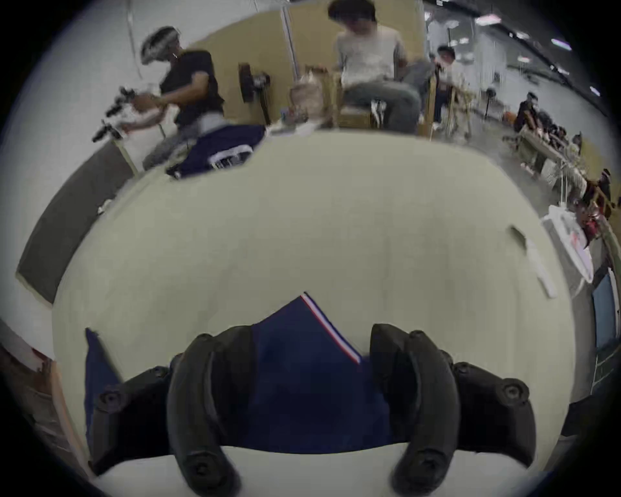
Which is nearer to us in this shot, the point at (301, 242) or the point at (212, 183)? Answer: point at (301, 242)
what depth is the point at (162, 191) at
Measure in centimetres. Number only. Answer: 45.7
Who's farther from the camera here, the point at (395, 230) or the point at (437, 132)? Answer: point at (437, 132)
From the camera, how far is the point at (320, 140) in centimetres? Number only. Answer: 45.0
